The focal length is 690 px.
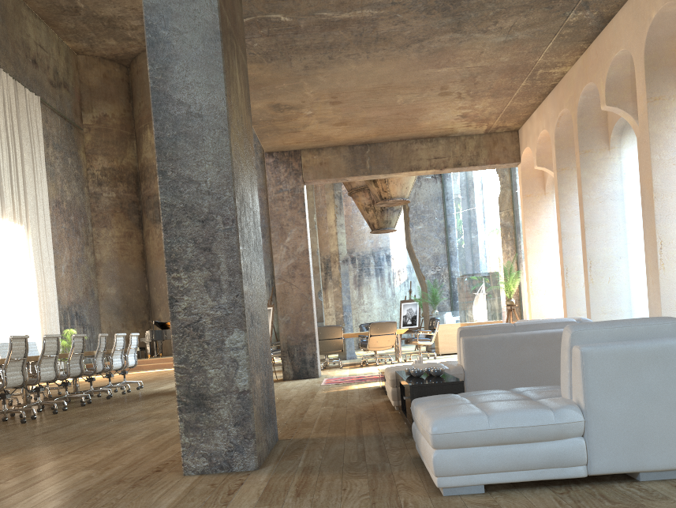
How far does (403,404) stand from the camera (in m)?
5.65

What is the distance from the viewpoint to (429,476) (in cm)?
340

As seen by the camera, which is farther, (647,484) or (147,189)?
(147,189)

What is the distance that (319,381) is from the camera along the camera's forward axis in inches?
418

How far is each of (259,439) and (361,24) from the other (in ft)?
15.8

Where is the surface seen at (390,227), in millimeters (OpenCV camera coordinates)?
(1587, -780, 21129)

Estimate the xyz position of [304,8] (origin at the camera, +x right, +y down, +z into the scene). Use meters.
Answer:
(-0.32, -2.30, 6.97)

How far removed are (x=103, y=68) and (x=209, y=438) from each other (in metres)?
25.6

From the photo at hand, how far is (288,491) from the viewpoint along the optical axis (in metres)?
3.33

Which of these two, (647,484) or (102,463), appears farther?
(102,463)

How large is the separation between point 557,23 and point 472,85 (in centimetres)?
184

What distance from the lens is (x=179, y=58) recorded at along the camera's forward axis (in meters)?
4.20

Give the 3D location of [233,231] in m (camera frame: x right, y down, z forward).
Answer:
(-0.61, -0.12, 4.08)

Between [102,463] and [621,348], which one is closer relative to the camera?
[621,348]

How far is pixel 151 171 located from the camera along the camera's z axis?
2637 centimetres

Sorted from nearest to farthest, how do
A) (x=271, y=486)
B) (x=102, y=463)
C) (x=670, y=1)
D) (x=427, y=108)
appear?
(x=271, y=486)
(x=102, y=463)
(x=670, y=1)
(x=427, y=108)

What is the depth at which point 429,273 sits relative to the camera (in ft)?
59.6

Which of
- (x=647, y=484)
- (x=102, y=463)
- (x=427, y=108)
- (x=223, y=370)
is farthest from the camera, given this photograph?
(x=427, y=108)

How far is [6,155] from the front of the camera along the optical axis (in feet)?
63.8

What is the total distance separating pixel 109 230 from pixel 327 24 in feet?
67.6

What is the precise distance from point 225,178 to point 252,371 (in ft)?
3.75

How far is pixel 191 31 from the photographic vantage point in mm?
4210

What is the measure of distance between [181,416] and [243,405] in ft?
1.21
